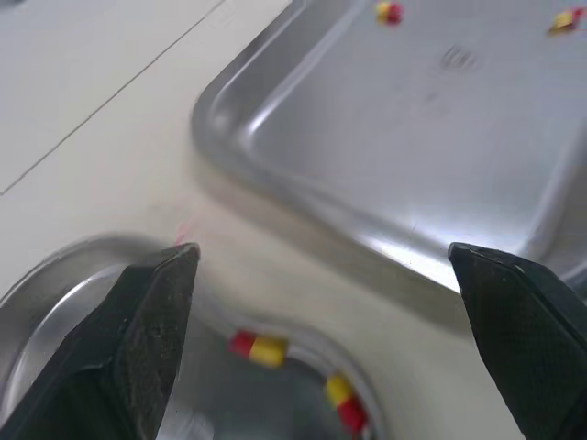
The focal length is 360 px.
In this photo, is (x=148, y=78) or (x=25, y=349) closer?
(x=25, y=349)

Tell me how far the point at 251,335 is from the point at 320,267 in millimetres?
44

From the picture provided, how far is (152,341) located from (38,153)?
0.770 feet

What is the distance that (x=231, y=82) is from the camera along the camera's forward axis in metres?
0.22

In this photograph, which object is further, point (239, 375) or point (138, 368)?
point (239, 375)

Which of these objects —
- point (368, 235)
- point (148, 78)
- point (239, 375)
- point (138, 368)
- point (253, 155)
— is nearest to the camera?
point (138, 368)

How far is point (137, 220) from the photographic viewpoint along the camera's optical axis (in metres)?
0.20

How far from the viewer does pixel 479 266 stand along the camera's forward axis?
8.7cm

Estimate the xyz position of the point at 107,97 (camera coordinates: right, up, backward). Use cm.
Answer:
(-13.7, 8.9, -25.9)

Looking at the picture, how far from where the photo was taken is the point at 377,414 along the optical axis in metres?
0.13

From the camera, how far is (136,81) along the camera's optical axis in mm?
265

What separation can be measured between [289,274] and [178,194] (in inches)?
3.22

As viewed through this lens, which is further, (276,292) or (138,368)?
(276,292)

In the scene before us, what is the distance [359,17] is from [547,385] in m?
0.27

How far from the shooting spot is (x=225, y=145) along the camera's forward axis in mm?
206

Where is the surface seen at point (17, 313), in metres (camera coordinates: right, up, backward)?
(-0.126, -0.042, -0.160)

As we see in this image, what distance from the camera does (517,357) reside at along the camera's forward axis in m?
0.07

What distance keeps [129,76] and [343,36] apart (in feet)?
0.53

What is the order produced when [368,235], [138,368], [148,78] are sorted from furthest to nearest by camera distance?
1. [148,78]
2. [368,235]
3. [138,368]

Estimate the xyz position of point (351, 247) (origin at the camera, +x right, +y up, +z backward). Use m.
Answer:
(0.025, -0.013, -0.166)

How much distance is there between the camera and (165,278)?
7.6cm

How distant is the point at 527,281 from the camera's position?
7.0 centimetres
